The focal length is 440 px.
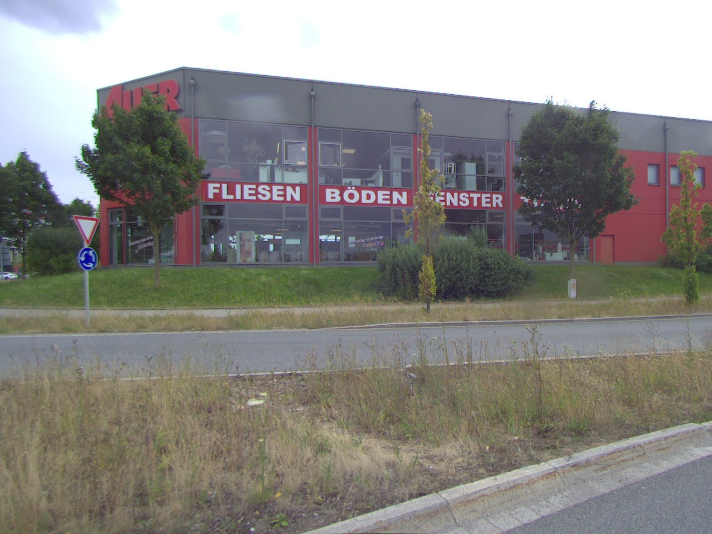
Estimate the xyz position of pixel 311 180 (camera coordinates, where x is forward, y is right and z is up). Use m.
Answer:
(26.43, -2.62, 4.95)

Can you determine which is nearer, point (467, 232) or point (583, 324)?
point (583, 324)

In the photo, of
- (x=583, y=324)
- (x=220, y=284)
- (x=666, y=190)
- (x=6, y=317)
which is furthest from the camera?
(x=666, y=190)

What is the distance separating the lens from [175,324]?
446 inches

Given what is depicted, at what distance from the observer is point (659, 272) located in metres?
26.0

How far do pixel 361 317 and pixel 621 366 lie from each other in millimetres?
6655

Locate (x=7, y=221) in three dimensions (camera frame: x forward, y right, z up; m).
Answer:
(30.19, -22.77, 2.86)

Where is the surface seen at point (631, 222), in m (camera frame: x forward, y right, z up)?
(31.58, 20.59, 3.19)

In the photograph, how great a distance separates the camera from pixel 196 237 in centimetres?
2525

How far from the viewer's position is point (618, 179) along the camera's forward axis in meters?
21.1

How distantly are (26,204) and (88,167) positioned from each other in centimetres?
1973

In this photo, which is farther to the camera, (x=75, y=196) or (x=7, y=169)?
(x=75, y=196)

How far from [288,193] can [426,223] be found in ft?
49.2

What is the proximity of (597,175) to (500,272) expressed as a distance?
22.6 ft

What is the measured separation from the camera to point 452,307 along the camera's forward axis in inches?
586

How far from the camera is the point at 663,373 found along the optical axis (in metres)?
5.99

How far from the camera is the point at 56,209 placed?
108 feet

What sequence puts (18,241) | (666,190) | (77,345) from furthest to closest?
(666,190)
(18,241)
(77,345)

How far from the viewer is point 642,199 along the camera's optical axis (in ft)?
104

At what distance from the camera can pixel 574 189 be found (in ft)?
70.4

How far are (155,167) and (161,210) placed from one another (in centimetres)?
167

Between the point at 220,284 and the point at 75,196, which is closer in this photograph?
the point at 220,284

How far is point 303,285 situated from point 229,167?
10.6m
